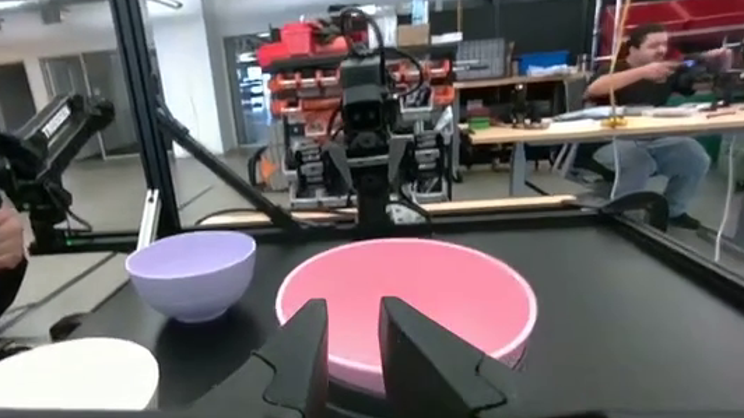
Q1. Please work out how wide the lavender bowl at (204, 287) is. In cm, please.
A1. My estimate is 12.8 cm.

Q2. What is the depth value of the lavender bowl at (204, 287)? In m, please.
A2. Depth: 0.468 m.

